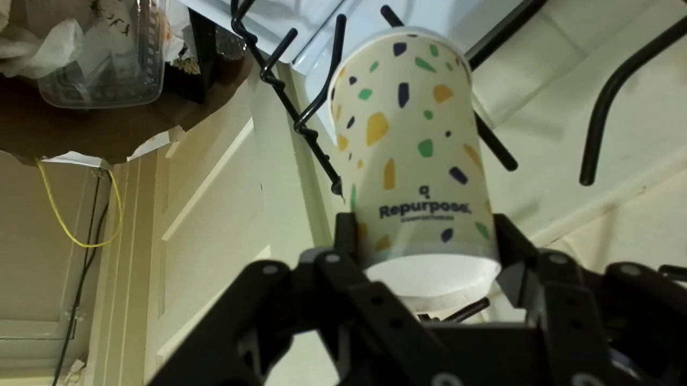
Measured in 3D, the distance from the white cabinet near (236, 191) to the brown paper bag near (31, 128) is 52.3cm.
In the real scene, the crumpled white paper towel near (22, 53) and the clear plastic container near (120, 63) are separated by 14.6cm, point to point.
